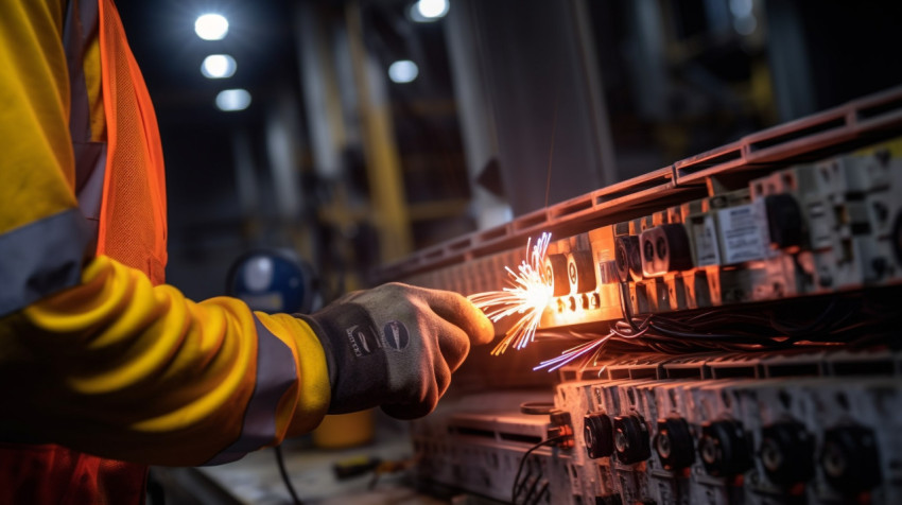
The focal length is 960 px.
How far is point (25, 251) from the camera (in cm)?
75.6
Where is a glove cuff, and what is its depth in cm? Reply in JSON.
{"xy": [325, 348], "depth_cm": 96.4}
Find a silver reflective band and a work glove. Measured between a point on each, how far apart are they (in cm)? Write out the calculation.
Silver reflective band: pixel (262, 396), depth ≈ 89.0 cm
Work glove: pixel (396, 347), depth ≈ 100.3 cm
Offset in the image plane ≈ 12.2 cm
Depth offset = 100.3 − 89.0 = 11.3 cm
Distance = √(offset in the image plane² + depth offset²) = √(12.2² + 11.3²) = 16.6 cm
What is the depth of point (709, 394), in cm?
84.4
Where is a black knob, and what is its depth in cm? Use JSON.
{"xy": [786, 453], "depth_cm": 76.5}
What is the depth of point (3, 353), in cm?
76.7
